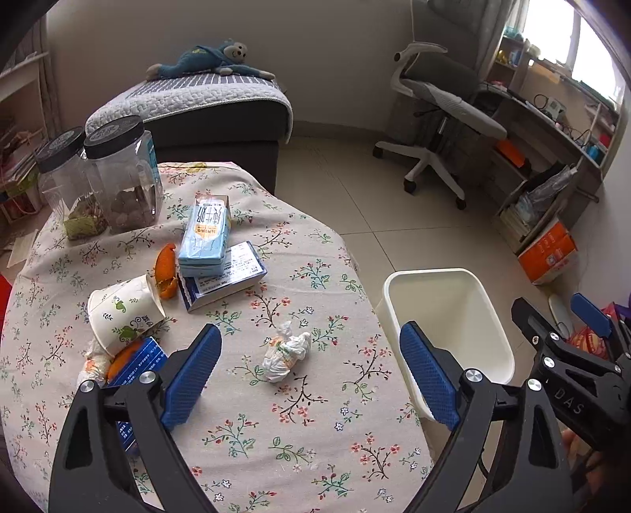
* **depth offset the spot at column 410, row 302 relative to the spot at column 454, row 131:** -766 millimeters
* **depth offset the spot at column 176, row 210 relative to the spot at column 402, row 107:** -782 millimeters
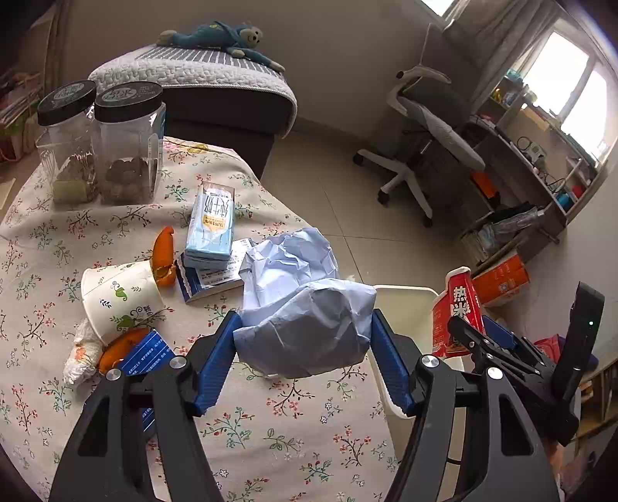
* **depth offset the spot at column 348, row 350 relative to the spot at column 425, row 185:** -1310 millimeters
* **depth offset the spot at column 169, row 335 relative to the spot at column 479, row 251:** -889 millimeters
